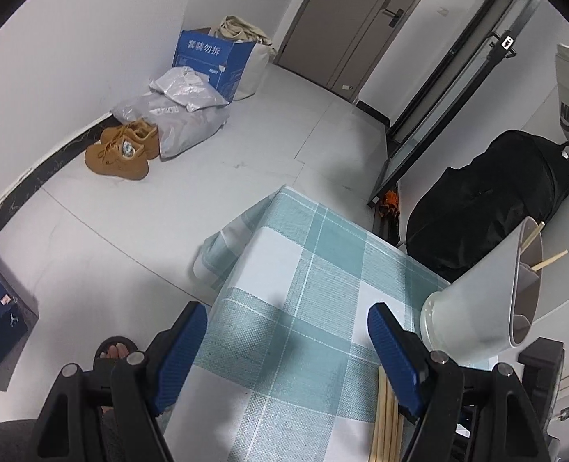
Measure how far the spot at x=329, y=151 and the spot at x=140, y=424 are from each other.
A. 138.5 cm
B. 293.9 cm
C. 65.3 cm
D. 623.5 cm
A
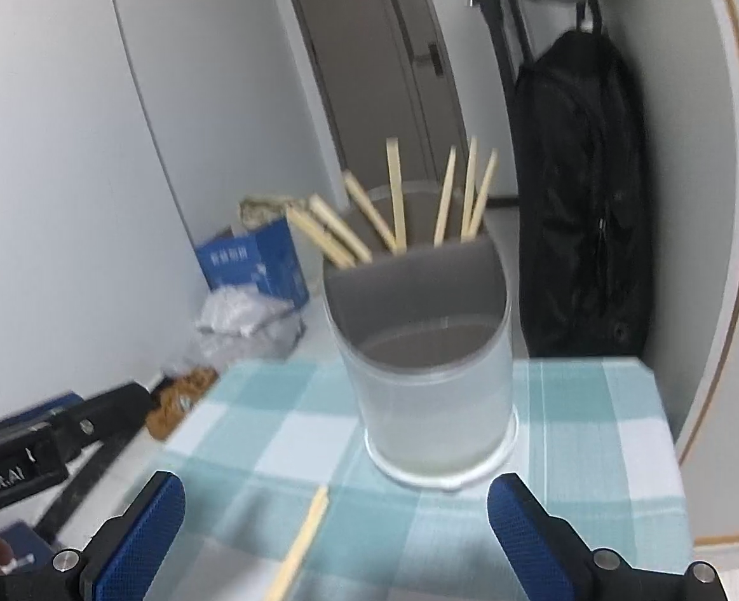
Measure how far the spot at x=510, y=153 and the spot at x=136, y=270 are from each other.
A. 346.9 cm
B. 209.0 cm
B
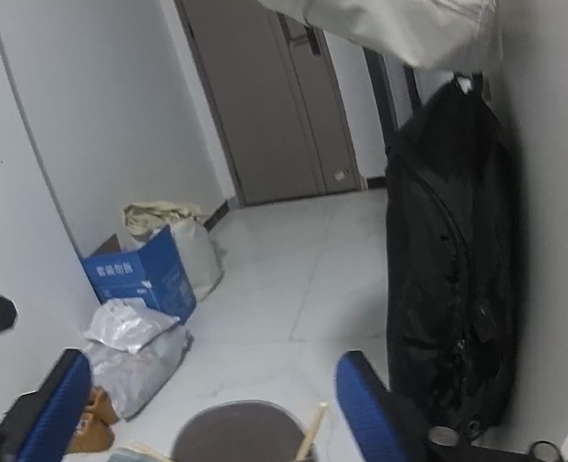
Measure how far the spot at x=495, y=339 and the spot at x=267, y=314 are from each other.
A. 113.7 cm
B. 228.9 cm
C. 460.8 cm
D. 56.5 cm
A
